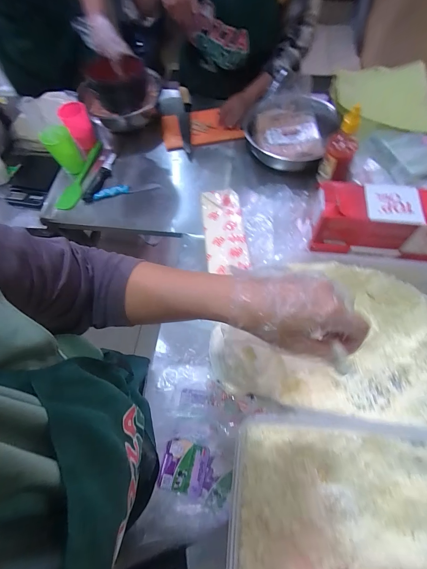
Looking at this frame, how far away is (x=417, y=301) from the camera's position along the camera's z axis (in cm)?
55.7

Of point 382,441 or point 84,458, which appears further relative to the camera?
point 382,441

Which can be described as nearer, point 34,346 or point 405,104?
point 34,346

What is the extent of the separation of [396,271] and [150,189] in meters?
0.636

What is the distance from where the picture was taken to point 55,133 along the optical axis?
0.753 m

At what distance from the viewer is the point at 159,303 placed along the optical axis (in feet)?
1.029

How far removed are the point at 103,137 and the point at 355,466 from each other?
3.552 feet

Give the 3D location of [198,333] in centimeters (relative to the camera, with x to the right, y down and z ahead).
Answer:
(-3.2, 10.6, 60.2)

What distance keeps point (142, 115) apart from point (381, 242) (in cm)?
77.4

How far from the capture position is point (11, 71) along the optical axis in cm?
98.2

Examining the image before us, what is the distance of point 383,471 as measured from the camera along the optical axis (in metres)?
0.402

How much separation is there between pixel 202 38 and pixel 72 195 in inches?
22.76

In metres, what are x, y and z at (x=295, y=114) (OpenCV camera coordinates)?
(0.233, -0.481, 0.788)

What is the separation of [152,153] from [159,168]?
0.241ft

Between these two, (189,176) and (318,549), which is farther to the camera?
(189,176)

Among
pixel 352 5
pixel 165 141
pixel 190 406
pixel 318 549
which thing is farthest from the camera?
pixel 352 5

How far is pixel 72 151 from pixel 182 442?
31.40 inches

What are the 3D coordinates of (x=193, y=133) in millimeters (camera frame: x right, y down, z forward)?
(-61, -466, 867)

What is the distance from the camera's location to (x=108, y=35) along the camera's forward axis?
2.235 ft

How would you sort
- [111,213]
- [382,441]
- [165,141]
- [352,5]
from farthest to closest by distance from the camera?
[352,5]
[165,141]
[111,213]
[382,441]

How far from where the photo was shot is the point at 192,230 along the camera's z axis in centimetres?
72.8

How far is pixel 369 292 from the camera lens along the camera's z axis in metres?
0.551

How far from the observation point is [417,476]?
1.346 feet
